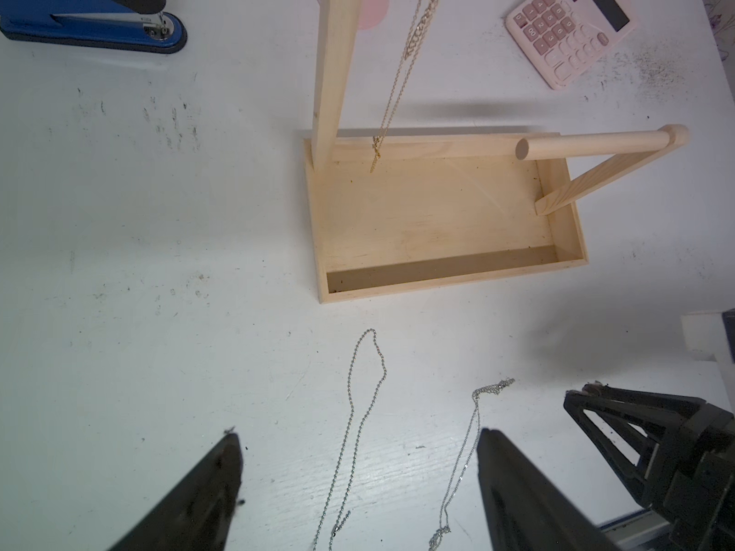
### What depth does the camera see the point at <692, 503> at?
20.6 centimeters.

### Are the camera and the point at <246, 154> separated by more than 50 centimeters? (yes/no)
No.

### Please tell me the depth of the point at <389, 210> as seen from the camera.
34.2 centimeters.

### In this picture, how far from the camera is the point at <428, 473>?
31.4 centimeters.

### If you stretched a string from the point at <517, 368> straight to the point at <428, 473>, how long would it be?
14.3 centimeters.

